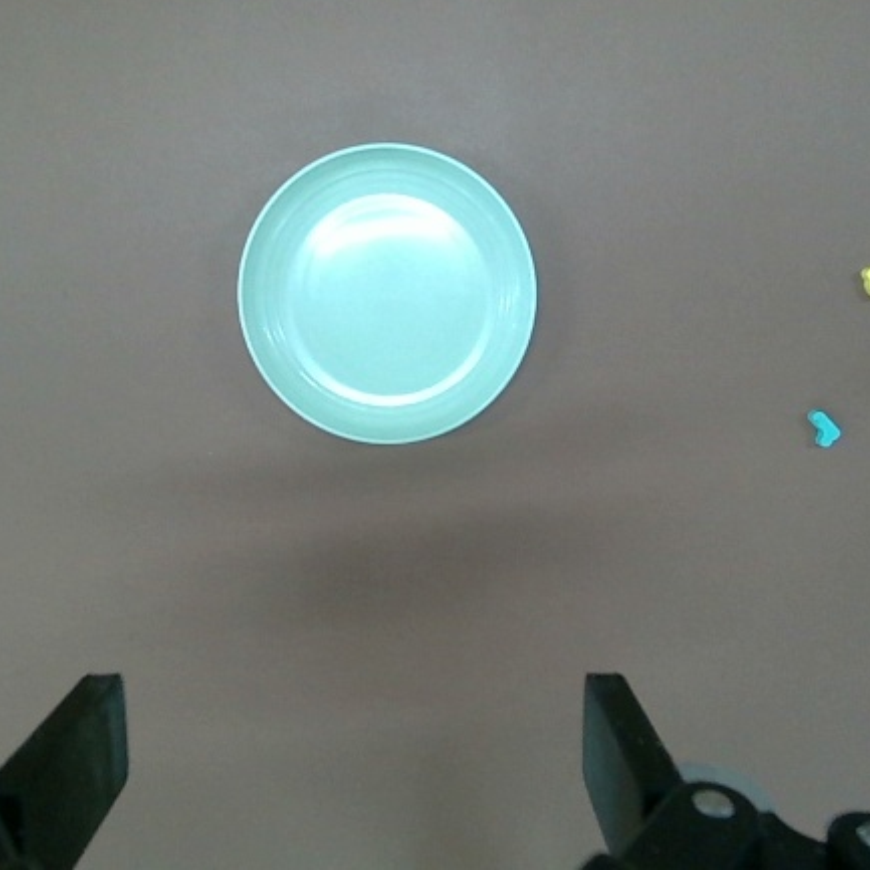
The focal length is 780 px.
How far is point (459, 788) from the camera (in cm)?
59.7
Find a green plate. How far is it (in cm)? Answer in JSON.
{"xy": [386, 294], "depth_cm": 53.3}
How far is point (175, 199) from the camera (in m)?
0.528
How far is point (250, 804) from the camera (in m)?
0.600
